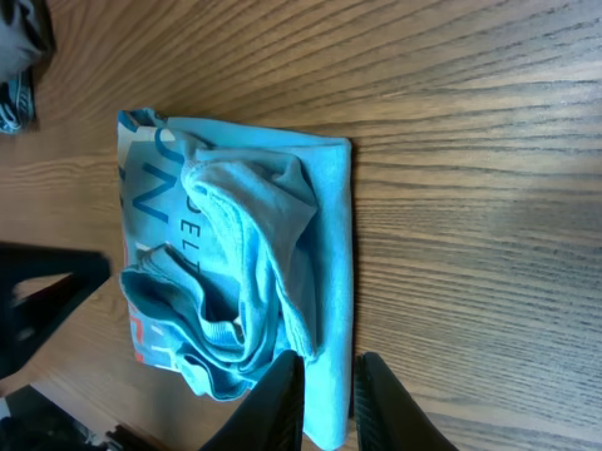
From where the picture was taken, the fabric located at (207, 296) is about 27.5 cm away.
The left/right displacement of the fabric located at (207, 296) relative to the tool tip is 8.2 cm to the left.
